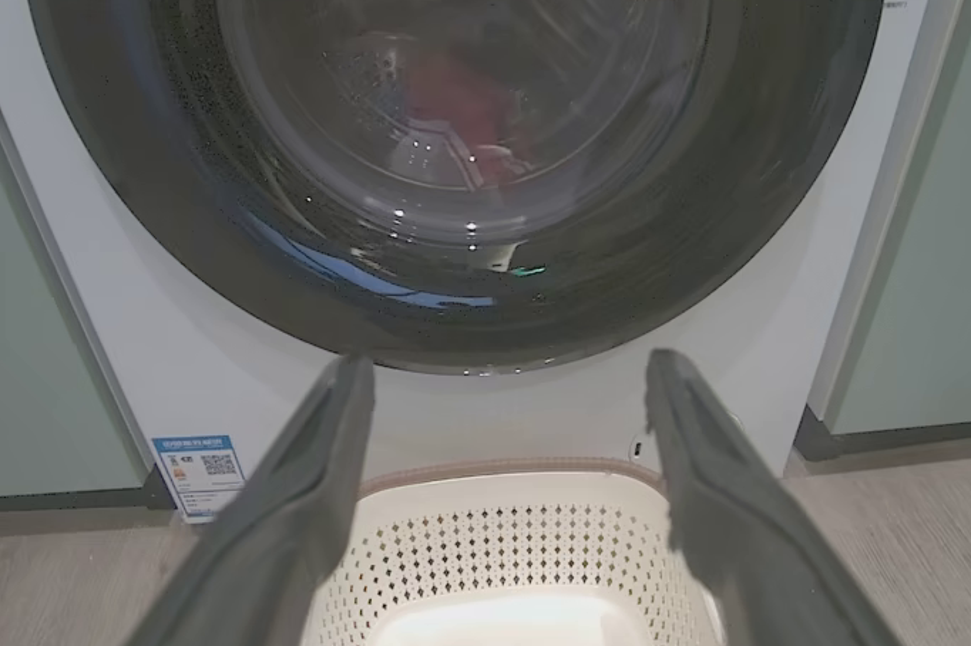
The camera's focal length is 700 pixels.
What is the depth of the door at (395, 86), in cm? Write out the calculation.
Real size ≈ 48.3 cm
Edge pixels: (56, 86), (862, 86)
Size in pixels = 862 - 56 = 806 px
Distance from the camera = focal length · real size / size in pixels = 700 · 48.3 / 806 = 41.9 cm
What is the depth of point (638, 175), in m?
0.495
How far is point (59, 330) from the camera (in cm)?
53.6
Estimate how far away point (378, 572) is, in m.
0.593
